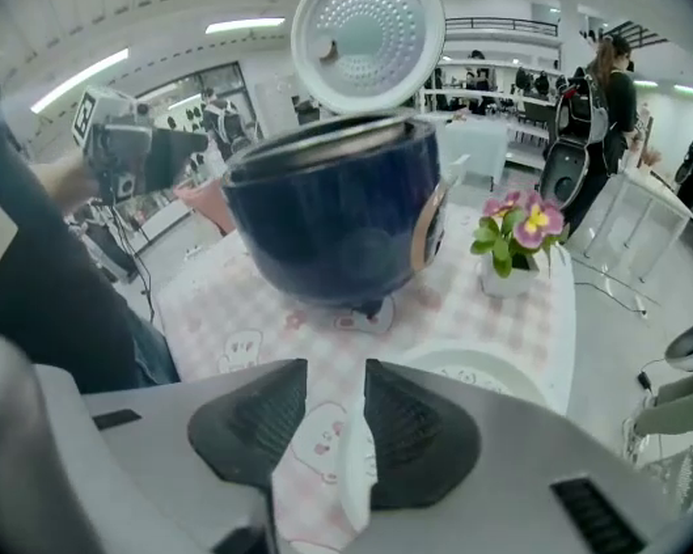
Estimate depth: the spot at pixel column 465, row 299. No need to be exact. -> Around 28 cm.
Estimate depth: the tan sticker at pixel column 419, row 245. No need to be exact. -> Around 20 cm.
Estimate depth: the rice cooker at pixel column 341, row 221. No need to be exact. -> Around 16 cm.
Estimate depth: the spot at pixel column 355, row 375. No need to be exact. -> Around 24 cm.
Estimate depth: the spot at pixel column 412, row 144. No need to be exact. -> Around 14 cm.
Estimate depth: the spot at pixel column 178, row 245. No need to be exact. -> Around 242 cm.
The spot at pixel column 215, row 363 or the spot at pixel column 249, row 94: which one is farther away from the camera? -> The spot at pixel column 249, row 94.
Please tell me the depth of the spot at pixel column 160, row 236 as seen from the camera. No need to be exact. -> Around 288 cm.
